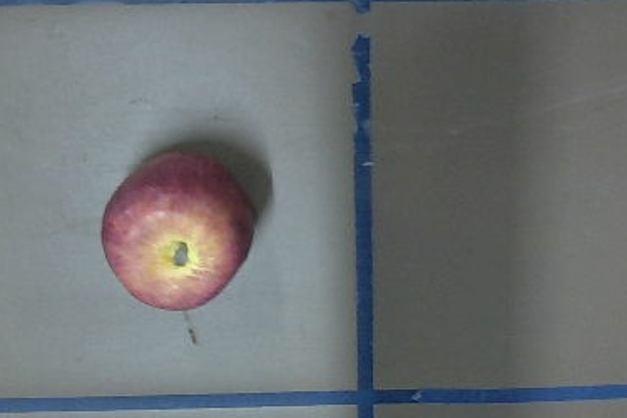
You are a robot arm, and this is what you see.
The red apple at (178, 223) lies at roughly 36.8 centimeters from the camera.
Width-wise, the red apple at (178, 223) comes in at 7.5 centimeters.
